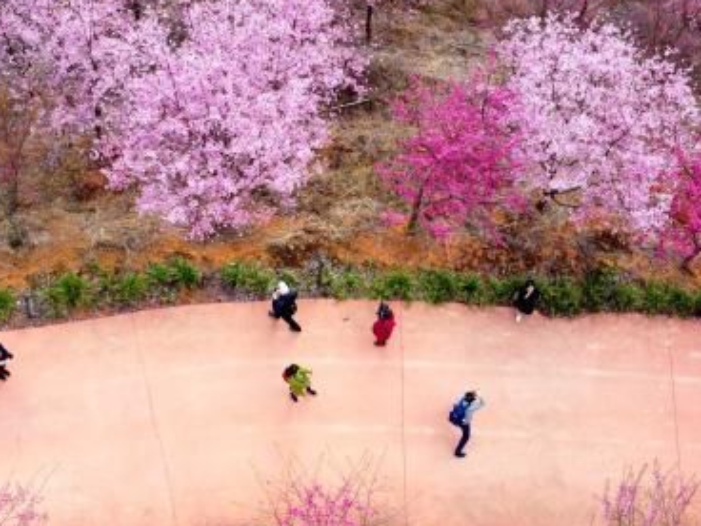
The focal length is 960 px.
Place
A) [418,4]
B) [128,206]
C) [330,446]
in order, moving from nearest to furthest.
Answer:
[330,446] → [128,206] → [418,4]

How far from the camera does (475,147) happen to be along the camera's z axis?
22.1m

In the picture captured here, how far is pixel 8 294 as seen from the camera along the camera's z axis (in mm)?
21440

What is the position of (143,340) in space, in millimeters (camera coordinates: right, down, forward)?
(-4653, 1735, 21354)

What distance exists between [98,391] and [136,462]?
187cm

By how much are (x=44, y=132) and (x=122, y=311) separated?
6599 mm

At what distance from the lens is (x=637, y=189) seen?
2267 centimetres

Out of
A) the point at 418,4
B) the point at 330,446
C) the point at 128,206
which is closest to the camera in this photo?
the point at 330,446

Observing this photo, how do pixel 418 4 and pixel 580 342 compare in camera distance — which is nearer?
pixel 580 342

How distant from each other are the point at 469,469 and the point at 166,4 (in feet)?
54.9

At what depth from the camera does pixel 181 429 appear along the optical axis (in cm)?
2028

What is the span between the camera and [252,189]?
23441mm

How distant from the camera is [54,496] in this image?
19.2 m

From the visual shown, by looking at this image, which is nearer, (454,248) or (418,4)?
(454,248)

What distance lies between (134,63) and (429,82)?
908 cm

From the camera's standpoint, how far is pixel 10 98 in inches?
1011

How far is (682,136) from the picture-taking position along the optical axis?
24184 millimetres

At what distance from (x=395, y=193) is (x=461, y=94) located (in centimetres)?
303

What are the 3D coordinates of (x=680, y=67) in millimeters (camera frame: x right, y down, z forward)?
(10244, -6064, 30278)

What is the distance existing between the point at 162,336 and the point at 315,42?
30.0 feet

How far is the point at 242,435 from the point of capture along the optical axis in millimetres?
20291

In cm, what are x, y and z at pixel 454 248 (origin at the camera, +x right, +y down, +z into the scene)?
(255, -35, 2383)
